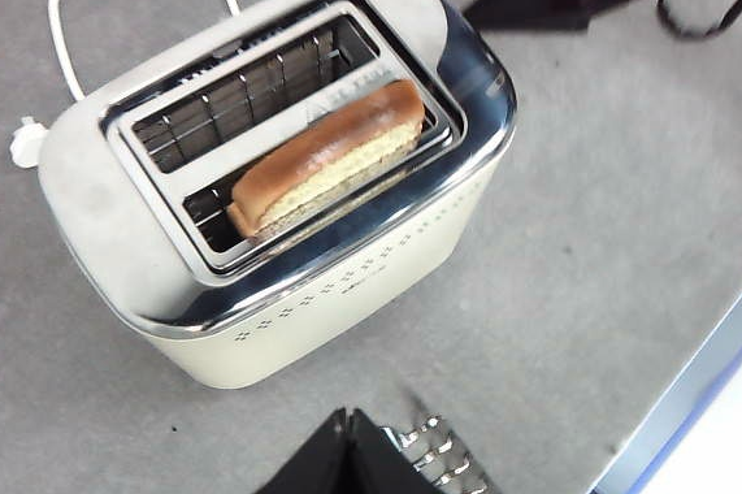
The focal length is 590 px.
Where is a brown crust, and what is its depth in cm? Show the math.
Location: (394, 105)
Edge pixels: (228, 215), (416, 90)
Span in pixels = √((416 − 228)² + (215 − 90)²) = 226 px
True span ≈ 11.7 cm
Distance = focal length × true span / span in pixels = 590 × 11.7 / 226 = 30.5 cm
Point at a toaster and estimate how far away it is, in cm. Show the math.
Location: (143, 161)
Edge pixels: (95, 287), (486, 46)
Span in pixels = √((486 − 95)² + (287 − 46)²) = 459 px
True span ≈ 25.1 cm
Distance = focal length × true span / span in pixels = 590 × 25.1 / 459 = 32.3 cm
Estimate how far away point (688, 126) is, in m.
0.543
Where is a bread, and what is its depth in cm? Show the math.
Location: (342, 151)
Edge pixels: (229, 216), (423, 102)
Span in pixels = √((423 − 229)² + (216 − 102)²) = 225 px
True span ≈ 11.6 cm
Distance = focal length × true span / span in pixels = 590 × 11.6 / 225 = 30.4 cm
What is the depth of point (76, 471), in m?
0.433
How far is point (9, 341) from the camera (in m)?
0.460
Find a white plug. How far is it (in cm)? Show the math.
Location: (27, 142)
Edge pixels: (19, 165), (34, 119)
Span in pixels = √((34 − 19)² + (165 − 119)²) = 48 px
True span ≈ 4.0 cm
Distance = focal length × true span / span in pixels = 590 × 4.0 / 48 = 49.2 cm
